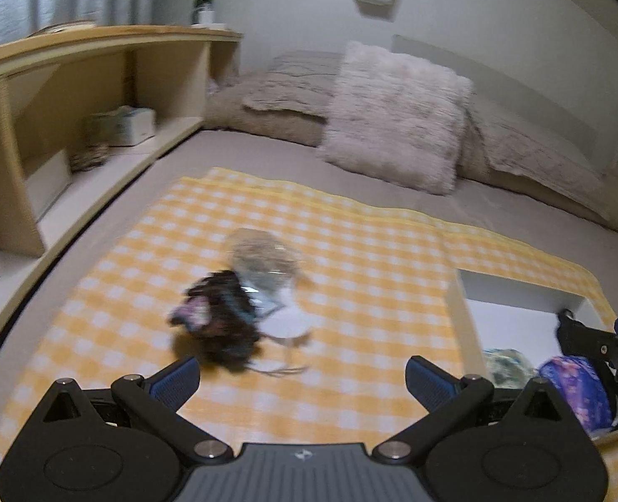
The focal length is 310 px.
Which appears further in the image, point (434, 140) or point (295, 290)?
point (434, 140)

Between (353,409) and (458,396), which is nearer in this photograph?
(458,396)

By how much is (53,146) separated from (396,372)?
2.608 ft

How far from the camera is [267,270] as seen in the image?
0.361 meters

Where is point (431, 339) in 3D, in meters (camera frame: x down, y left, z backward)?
(0.108, -0.156, -0.362)

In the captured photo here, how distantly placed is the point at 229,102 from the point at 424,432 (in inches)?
35.72

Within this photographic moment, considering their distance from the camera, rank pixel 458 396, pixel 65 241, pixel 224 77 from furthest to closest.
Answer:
pixel 224 77
pixel 65 241
pixel 458 396

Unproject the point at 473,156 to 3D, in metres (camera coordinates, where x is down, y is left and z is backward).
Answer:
(-0.309, -0.512, -0.852)

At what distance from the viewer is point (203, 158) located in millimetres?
657

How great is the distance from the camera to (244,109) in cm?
79.8

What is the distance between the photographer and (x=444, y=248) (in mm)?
535

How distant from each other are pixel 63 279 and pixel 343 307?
37.3cm

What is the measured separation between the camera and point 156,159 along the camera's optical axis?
61.3 cm

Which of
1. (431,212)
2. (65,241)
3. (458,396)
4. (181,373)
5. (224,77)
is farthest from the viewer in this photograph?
(224,77)

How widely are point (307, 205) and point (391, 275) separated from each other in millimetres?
207

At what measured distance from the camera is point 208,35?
693 mm

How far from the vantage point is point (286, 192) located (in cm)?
58.6

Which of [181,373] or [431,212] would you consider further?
[431,212]

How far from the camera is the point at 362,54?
0.701 m

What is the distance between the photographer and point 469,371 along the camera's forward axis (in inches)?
12.20

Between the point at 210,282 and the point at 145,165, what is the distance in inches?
16.75

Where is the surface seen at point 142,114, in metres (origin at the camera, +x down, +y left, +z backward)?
(-0.336, 0.388, -0.615)

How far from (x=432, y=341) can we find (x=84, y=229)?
53.5cm
